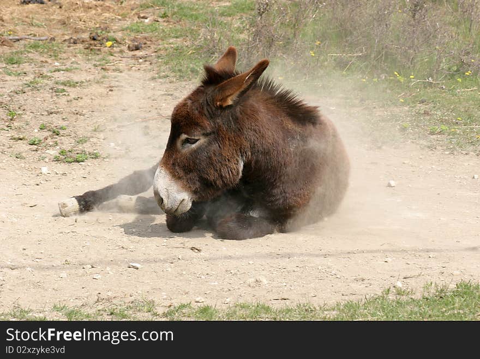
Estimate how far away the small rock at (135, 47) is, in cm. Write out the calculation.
Edges: (127, 48), (142, 46)
Physical span ≈ 31.7 cm
Span in the image = sqrt((142 - 127)^2 + (48 - 46)^2) = 15 px
Focal length ≈ 640 px
Distance from the camera = focal length * physical span / span in the image = 640 * 31.7 / 15 = 1352.5 cm
